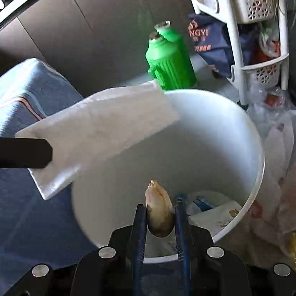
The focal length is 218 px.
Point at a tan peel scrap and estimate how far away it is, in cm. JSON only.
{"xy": [159, 209], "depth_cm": 11.9}
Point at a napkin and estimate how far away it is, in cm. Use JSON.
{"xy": [103, 131], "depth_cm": 15.0}
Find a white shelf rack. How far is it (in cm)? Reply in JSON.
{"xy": [251, 4], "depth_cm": 47.7}
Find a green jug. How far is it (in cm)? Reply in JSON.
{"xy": [170, 62], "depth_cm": 75.1}
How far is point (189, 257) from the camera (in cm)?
7.7
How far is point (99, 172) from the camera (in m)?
0.264
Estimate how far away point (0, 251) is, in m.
0.144
